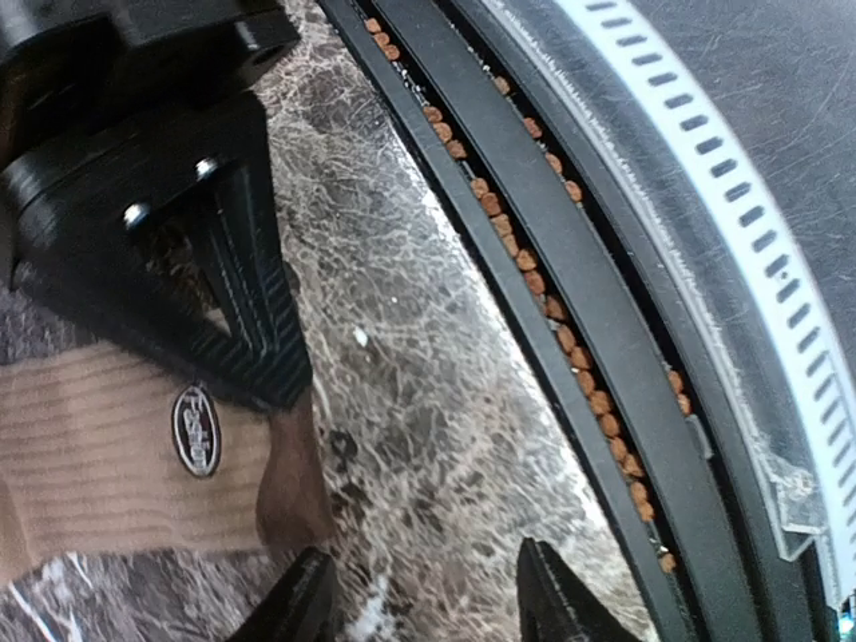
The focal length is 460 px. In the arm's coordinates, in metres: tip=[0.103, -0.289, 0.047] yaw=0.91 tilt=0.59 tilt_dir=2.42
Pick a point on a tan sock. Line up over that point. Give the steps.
Tan sock: pixel (96, 480)
Spot straight below the gripper: (422, 525)
Gap right in the picture ≈ -0.113 m
Gap up in the picture ≈ 0.006 m
Picture right, in the arm's axes = (cos(yaw), sin(yaw)) = (cos(0.91), sin(0.91)) = (0.614, 0.790)
Picture up, in the arm's axes = (-sin(yaw), cos(yaw)) = (-0.790, 0.614)
Move = gap right · picture right + gap up · picture up = -0.113 · (0.614, 0.790) + 0.006 · (-0.790, 0.614) = (-0.074, -0.086) m
Target = tip + move = (0.103, -0.289) + (-0.074, -0.086) = (0.029, -0.375) m
Distance to move = √((-0.074)² + (-0.086)²) = 0.113 m
Lined up before the move (within 0.02 m)? 0.113 ≥ 0.02, so no
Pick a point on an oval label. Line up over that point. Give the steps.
Oval label: pixel (194, 424)
Spot straight below the gripper: (422, 525)
Gap right in the picture ≈ -0.071 m
Gap up in the picture ≈ 0.029 m
Picture right, in the arm's axes = (cos(yaw), sin(yaw)) = (cos(0.91), sin(0.91)) = (0.614, 0.790)
Picture up, in the arm's axes = (-sin(yaw), cos(yaw)) = (-0.790, 0.614)
Move = gap right · picture right + gap up · picture up = -0.071 · (0.614, 0.790) + 0.029 · (-0.790, 0.614) = (-0.067, -0.038) m
Target = tip + move = (0.103, -0.289) + (-0.067, -0.038) = (0.036, -0.327) m
Distance to move = √((-0.067)² + (-0.038)²) = 0.077 m
Lined up before the move (within 0.02 m)? 0.077 ≥ 0.02, so no
